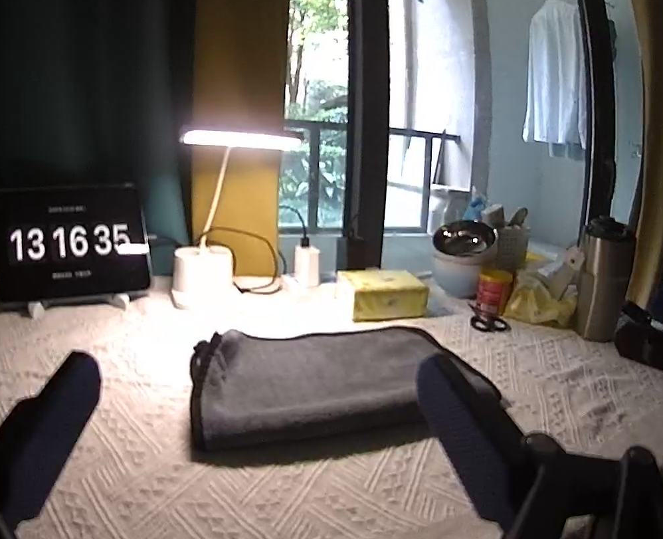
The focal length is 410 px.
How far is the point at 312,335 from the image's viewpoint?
0.509 meters

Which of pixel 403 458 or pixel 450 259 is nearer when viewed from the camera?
pixel 403 458

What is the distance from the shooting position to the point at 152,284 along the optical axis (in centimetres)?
58.3

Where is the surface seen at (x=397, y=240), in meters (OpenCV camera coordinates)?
(0.420, -0.176, 2.550)

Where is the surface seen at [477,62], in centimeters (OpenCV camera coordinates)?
(99.3, -128.1, 225.7)

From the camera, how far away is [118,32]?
483mm

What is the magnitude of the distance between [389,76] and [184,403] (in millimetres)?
723

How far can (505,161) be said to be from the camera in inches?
98.06

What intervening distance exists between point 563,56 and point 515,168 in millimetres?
990

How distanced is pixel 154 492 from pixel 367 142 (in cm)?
72.8

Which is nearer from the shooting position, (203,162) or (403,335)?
(403,335)

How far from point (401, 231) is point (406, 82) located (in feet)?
3.976

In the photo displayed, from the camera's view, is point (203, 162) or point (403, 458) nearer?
point (403, 458)

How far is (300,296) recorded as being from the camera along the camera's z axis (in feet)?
2.105

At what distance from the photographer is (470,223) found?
28.49 inches

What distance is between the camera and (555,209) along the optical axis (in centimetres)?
244.1

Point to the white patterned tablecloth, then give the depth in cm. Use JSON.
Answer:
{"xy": [152, 481], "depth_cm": 24.8}

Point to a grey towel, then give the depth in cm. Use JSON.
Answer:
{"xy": [311, 388], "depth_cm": 39.0}

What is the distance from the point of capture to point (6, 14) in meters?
0.398
